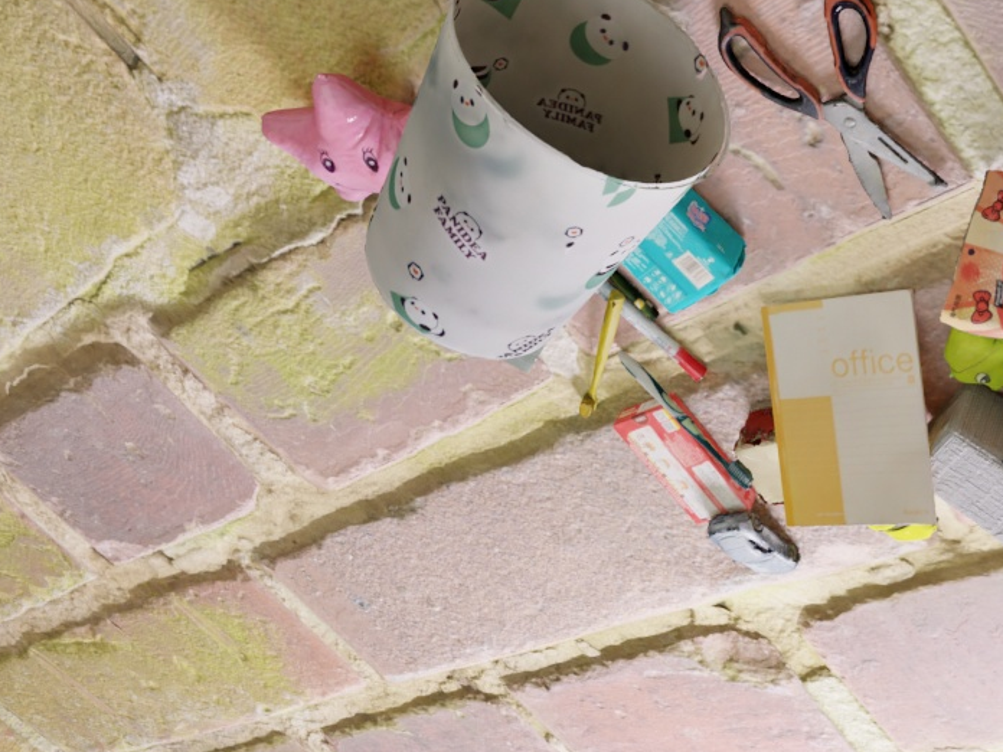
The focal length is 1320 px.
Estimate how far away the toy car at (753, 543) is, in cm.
139.1
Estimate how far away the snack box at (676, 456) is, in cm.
136.0
